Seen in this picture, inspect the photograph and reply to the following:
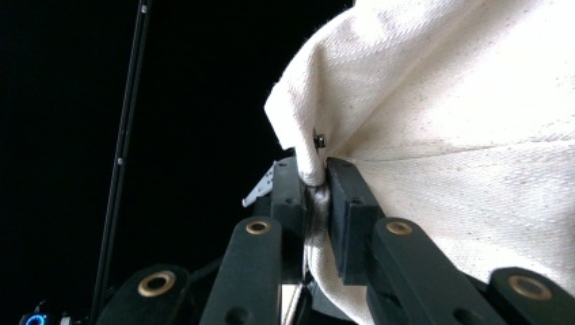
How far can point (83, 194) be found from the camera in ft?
3.385

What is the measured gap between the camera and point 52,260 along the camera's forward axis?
101.7 centimetres

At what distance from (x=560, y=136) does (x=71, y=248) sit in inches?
51.67

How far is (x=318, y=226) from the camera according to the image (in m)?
0.098

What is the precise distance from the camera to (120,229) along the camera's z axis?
1.104 m

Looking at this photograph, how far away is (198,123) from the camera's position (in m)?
1.181

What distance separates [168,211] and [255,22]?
2.818ft

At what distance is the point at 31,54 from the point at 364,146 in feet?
3.781

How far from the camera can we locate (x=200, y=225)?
4.128 feet

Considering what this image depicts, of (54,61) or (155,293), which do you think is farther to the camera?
(54,61)

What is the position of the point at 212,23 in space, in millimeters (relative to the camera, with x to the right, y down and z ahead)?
(-290, -538, 1139)

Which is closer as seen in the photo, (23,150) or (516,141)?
(516,141)

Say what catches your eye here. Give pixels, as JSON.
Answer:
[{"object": "small metal stud", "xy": [319, 140]}]

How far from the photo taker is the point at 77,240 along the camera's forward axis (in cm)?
104.6

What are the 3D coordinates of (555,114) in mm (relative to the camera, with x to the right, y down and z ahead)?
(112, -20, 123)

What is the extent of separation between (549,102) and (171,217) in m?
1.240

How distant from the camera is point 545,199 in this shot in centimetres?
12.8
